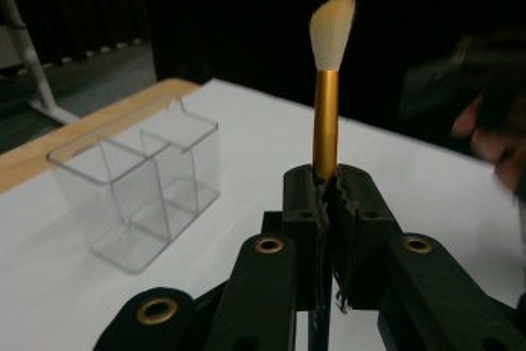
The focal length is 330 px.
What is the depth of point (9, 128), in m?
1.470
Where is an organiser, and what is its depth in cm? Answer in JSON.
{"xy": [136, 171], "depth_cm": 23.3}
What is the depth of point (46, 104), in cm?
151.1
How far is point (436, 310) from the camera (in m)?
0.054
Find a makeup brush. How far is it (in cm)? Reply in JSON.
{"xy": [331, 19], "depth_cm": 9.4}
